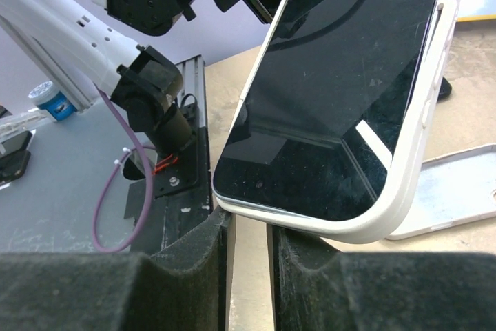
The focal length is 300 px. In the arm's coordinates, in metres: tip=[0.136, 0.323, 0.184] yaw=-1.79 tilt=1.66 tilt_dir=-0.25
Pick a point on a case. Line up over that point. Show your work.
Case: pixel (479, 184)
Going straight down, the gripper lands at: (251, 200)
Offset right in the picture ≈ 0.180 m
Offset up in the picture ≈ 0.099 m
Picture right, in the arm's axes = (cos(yaw), sin(yaw)) = (cos(-1.79), sin(-1.79)) = (-0.217, -0.976)
Picture up, in the arm's axes = (-sin(yaw), cos(yaw)) = (0.976, -0.217)
Move = offset right × picture right + offset up × picture up = 0.180 × (-0.217, -0.976) + 0.099 × (0.976, -0.217) = (0.058, -0.197) m
New position = tip + move = (0.136, 0.323) + (0.058, -0.197) = (0.194, 0.126) m
Length of the move = √(0.058² + (-0.197)²) = 0.205 m
Already lined up (within 0.02 m)? 0.205 ≥ 0.02, so no
